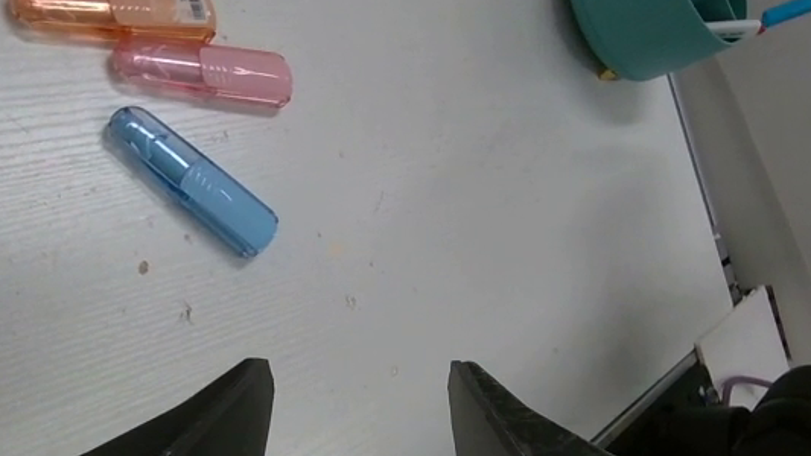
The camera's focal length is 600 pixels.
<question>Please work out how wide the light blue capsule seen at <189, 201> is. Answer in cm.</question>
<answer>Approximately 2.3 cm.</answer>
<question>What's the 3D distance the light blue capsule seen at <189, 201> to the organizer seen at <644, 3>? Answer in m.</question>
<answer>Approximately 0.376 m.</answer>
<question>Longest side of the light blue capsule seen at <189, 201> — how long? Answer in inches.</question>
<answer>Approximately 3.4 in.</answer>
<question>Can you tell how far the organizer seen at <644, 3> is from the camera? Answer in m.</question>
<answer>Approximately 0.438 m.</answer>
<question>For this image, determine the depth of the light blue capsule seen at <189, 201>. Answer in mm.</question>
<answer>Approximately 263 mm.</answer>
